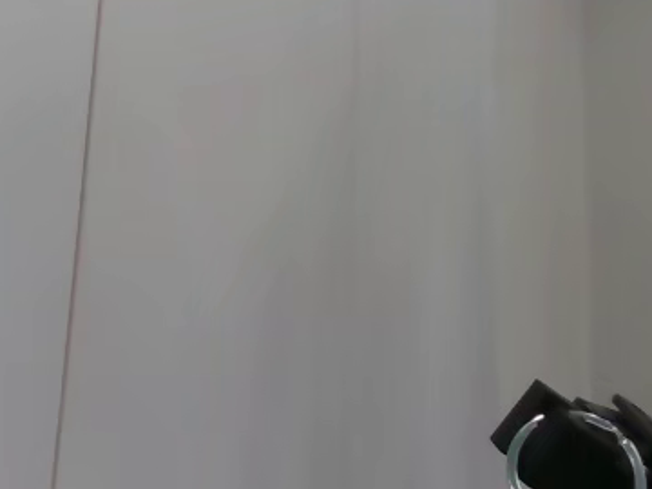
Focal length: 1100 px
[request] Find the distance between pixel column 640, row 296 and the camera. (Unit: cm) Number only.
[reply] 165
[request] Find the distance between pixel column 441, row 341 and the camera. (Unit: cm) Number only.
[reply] 115
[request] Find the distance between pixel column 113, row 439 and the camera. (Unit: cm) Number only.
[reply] 69
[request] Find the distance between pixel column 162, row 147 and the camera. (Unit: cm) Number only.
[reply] 76
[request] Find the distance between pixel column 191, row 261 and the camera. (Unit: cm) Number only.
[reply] 77
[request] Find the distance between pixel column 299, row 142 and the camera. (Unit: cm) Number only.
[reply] 93
